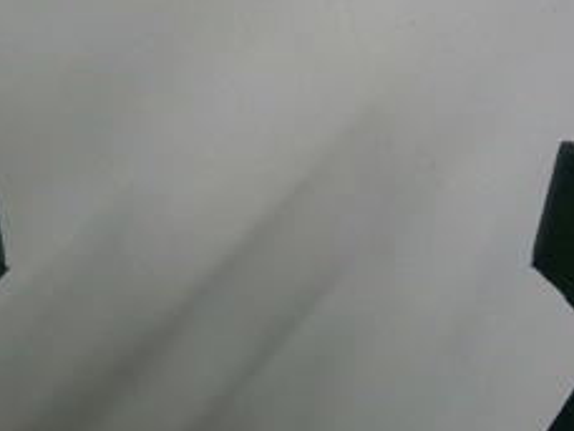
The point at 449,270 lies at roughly 14.8cm from the camera.
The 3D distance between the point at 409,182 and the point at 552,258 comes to 5.7cm.
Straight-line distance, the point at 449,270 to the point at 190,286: 6.8cm.
